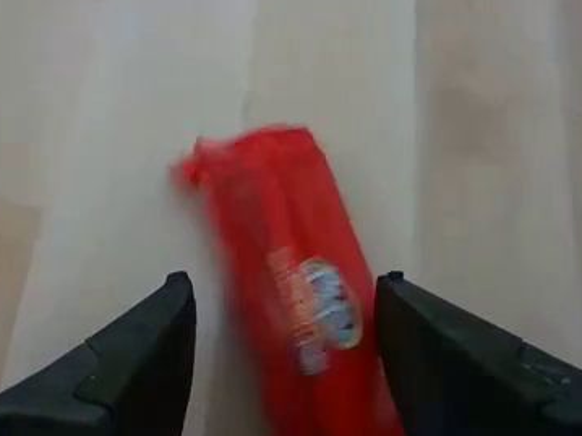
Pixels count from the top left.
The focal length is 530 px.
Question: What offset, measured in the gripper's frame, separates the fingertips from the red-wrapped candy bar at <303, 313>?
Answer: 3 millimeters to the right, 1 millimeter down and 5 millimeters back

